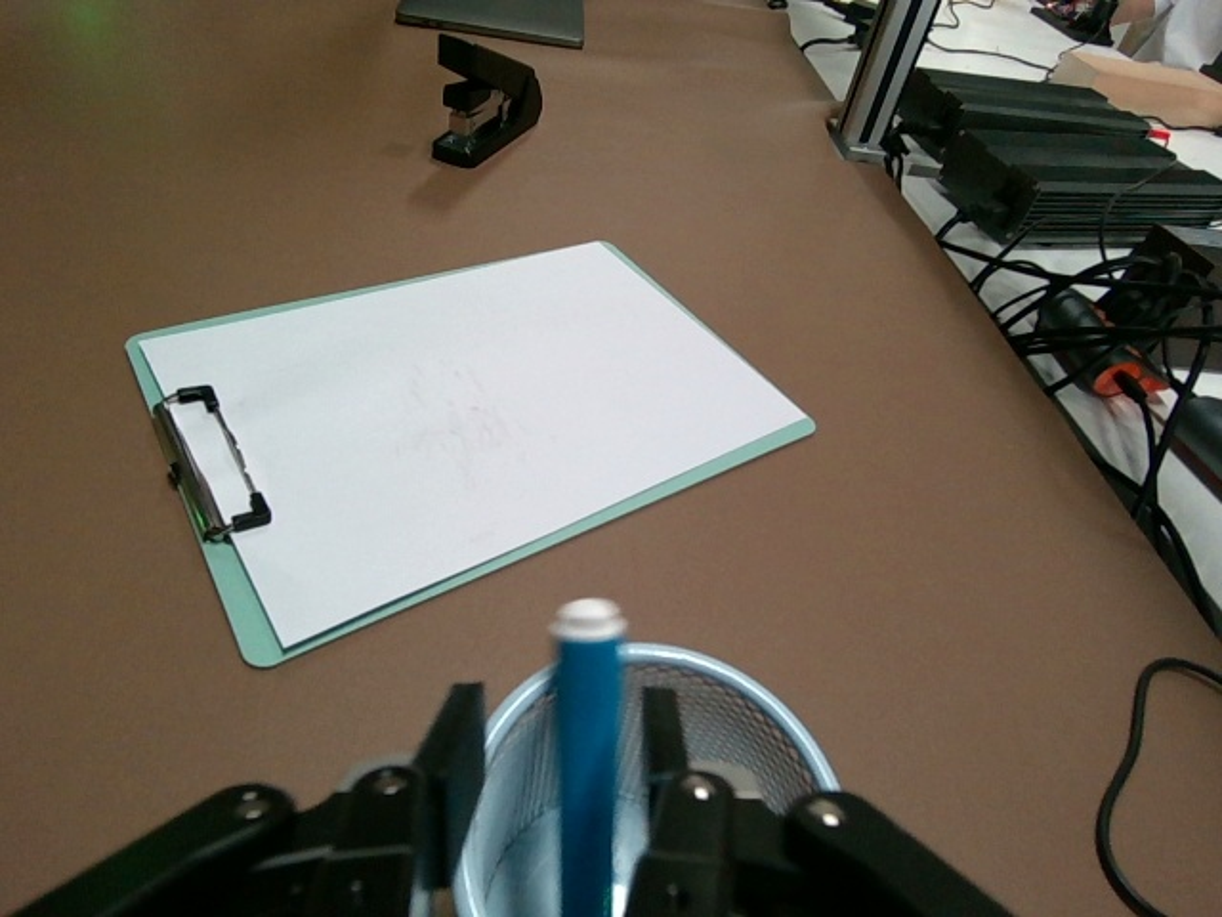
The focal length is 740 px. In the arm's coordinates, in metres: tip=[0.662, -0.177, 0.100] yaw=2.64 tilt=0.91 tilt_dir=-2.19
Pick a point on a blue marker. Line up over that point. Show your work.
Blue marker: pixel (589, 767)
Spot straight below the gripper: (566, 731)
Offset right in the picture ≈ 0.003 m
Offset up in the picture ≈ -0.014 m
Picture right, in the arm's axes = (cos(yaw), sin(yaw)) = (cos(2.64), sin(2.64)) = (-0.877, 0.481)
Picture up, in the arm's axes = (-sin(yaw), cos(yaw)) = (-0.481, -0.877)
Move = offset right · picture right + offset up · picture up = 0.003 · (-0.877, 0.481) + (-0.014) · (-0.481, -0.877) = (0.004, 0.014) m
New position = tip + move = (0.662, -0.177) + (0.004, 0.014) = (0.666, -0.163) m
Length of the move = √(0.004² + 0.014²) = 0.015 m
Lined up to begin with (within 0.02 m)? 0.015 < 0.02, so yes
